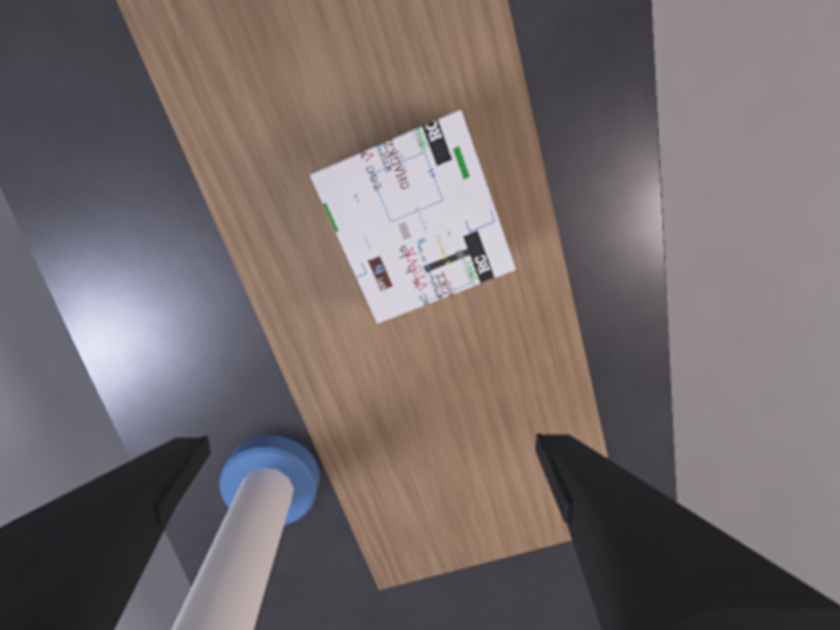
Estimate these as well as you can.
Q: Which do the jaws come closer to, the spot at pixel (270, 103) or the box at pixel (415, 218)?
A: box
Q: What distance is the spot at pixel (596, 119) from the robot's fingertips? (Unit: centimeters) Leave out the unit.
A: 34.5
